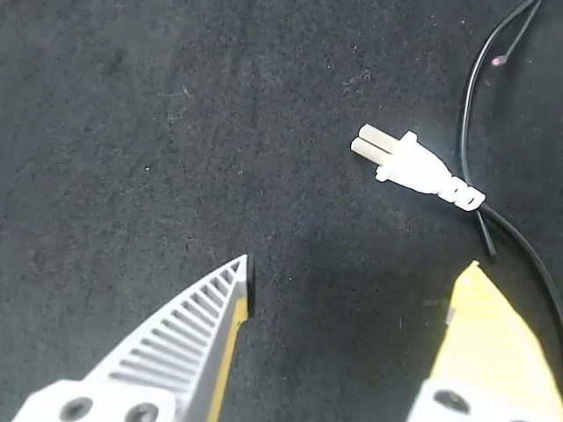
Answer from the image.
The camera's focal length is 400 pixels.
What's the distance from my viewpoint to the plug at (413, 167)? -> Approx. 0.153 m
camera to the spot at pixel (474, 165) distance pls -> Approx. 0.167 m
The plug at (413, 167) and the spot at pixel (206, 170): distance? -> Approx. 0.084 m
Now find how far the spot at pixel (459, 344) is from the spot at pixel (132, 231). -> Approx. 0.127 m
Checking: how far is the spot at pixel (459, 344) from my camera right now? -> Approx. 0.092 m
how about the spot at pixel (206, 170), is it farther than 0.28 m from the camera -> No
